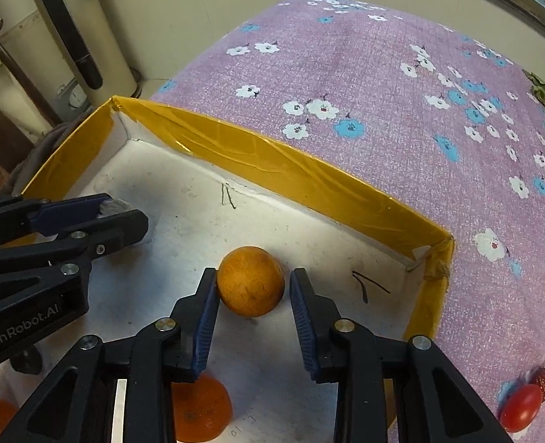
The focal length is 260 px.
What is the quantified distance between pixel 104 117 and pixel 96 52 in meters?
1.608

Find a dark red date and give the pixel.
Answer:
[543,380]

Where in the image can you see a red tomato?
[521,407]

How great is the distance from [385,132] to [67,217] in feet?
0.729

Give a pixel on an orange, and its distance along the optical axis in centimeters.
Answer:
(251, 280), 10.3 centimeters

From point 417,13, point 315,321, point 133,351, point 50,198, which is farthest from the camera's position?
point 417,13

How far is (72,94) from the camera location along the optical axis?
1.253 metres

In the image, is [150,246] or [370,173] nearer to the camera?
[150,246]

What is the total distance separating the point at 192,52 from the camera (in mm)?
1264

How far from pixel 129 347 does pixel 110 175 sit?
5.60 inches

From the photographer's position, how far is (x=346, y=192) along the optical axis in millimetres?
118

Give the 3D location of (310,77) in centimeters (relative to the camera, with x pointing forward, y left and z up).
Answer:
(21.4, -3.8, 13.2)

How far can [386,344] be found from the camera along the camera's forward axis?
75mm

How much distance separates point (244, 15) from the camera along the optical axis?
3.142ft

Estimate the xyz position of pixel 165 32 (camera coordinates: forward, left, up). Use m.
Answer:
(1.153, 0.610, 1.114)

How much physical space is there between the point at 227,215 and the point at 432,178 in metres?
0.140

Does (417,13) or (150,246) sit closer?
(150,246)

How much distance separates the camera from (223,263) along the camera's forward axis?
11.3cm

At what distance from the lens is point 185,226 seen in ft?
0.477

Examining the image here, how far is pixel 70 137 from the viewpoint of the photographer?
131mm
